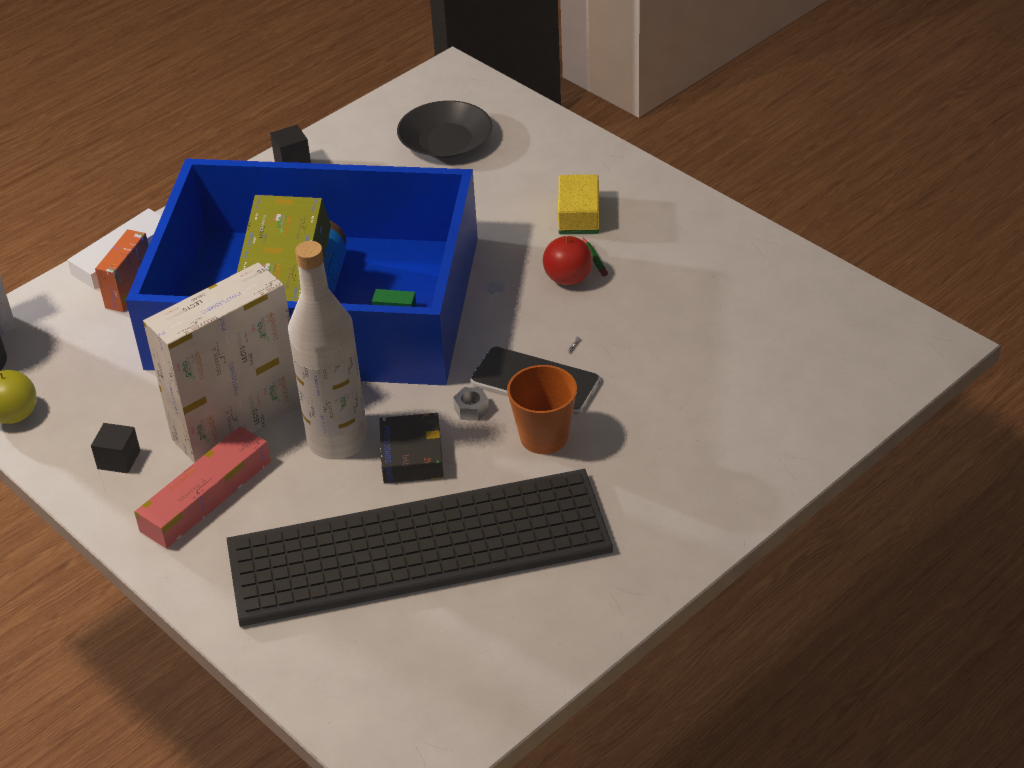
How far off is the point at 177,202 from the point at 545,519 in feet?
2.307

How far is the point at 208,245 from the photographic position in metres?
2.546

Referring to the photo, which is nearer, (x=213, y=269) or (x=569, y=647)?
(x=569, y=647)

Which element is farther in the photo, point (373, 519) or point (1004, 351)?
point (1004, 351)

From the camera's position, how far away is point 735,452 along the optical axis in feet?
7.252

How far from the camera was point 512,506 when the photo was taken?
7.015 feet

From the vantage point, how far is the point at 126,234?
2.462 m

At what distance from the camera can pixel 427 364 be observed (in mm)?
2298

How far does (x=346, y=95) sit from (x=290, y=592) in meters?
2.143

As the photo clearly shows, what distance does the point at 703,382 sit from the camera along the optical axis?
7.556 ft

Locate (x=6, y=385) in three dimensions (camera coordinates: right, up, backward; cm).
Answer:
(-63.0, -0.2, -226.4)

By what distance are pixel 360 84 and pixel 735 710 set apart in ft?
6.094

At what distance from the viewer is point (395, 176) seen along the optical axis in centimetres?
246.2

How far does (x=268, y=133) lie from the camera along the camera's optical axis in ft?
12.854

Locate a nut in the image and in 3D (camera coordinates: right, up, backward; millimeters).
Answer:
(468, 398), at (-55, -18, -2288)

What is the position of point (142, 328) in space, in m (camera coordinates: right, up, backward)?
(-0.471, 0.071, -2.315)

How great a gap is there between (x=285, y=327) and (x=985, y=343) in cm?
89.3

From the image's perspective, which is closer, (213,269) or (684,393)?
(684,393)

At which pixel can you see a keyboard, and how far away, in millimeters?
[415,546], 2099 millimeters
